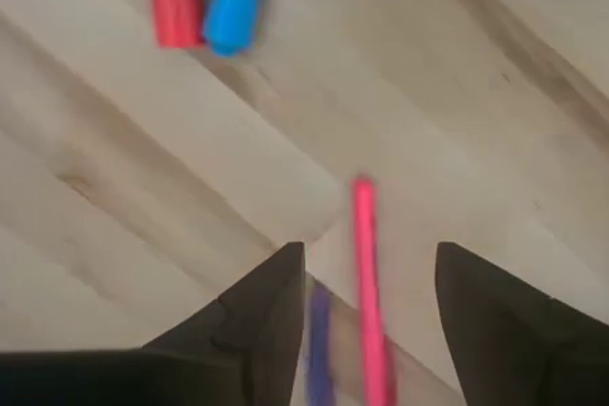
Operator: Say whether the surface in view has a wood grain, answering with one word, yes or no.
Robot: Yes
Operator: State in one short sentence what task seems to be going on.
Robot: The gripper seems to be reaching to pick up a slender, colourful object.
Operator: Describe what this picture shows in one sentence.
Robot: A dark two-fingered gripper is over a light wooden surface with a pink stick-like object and a purple one between its fingers, and a red and a blue object at the top edge.
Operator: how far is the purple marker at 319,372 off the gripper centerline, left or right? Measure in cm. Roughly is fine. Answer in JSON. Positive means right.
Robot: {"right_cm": -2}
